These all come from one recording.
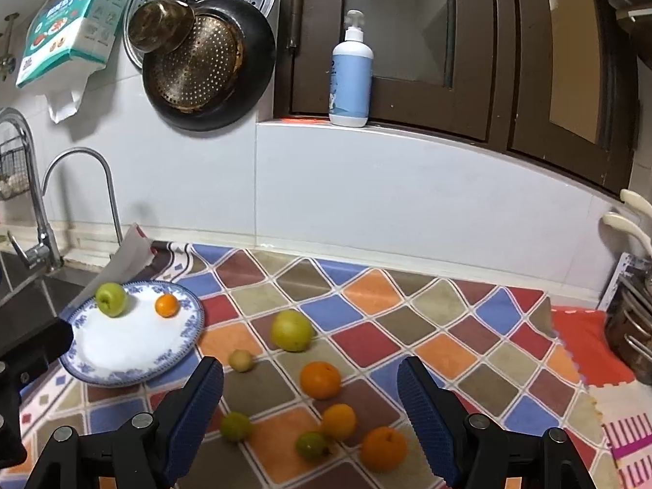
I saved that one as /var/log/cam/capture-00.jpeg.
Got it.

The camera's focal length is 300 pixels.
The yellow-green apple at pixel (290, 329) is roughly 52mm across.
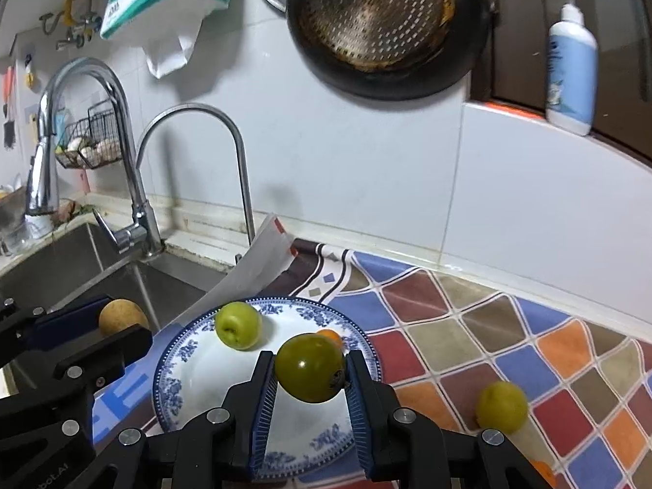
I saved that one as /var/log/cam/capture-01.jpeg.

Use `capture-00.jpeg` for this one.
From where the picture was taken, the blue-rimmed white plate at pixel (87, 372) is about 270mm away.
